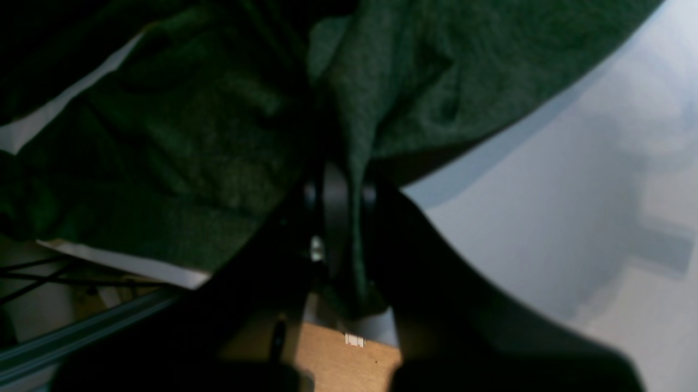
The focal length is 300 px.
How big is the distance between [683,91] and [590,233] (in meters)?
0.047

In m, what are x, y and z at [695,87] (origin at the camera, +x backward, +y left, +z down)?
(-0.082, -0.097, -0.031)

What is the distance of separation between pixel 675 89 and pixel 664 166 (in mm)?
22

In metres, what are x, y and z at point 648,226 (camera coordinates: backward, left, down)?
(-0.088, -0.090, 0.009)

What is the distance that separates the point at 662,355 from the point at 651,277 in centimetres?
2.5

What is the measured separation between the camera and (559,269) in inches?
3.90

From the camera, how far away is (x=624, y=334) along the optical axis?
0.308ft

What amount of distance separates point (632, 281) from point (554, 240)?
0.024 m

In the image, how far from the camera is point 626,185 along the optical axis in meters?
0.090

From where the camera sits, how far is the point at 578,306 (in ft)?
0.323

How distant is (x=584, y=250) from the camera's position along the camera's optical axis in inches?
3.79

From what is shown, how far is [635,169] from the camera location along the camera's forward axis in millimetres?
89

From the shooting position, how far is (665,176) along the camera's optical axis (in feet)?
0.280

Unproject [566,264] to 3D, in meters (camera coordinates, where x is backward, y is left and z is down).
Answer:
(-0.098, -0.072, 0.023)

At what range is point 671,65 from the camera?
84 millimetres

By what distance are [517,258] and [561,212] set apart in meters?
0.021

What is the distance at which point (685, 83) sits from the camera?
83 millimetres
